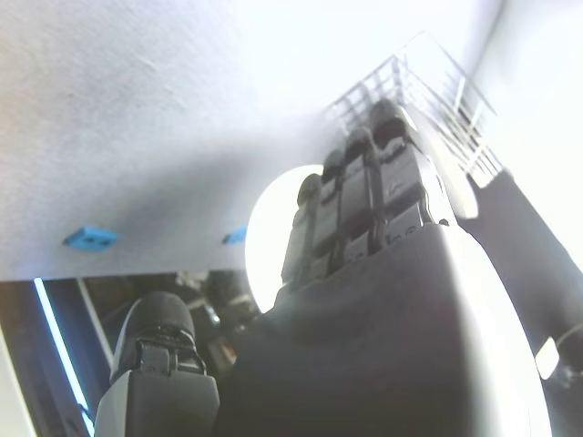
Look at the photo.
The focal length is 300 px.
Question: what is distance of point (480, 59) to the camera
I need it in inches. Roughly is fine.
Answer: 17 in

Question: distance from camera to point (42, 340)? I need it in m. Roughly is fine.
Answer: 0.47 m

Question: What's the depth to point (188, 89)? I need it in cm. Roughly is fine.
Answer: 22 cm

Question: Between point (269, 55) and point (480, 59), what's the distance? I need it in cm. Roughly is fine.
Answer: 36 cm

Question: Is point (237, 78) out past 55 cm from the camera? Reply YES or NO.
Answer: NO

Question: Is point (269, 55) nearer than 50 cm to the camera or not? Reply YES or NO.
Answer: YES

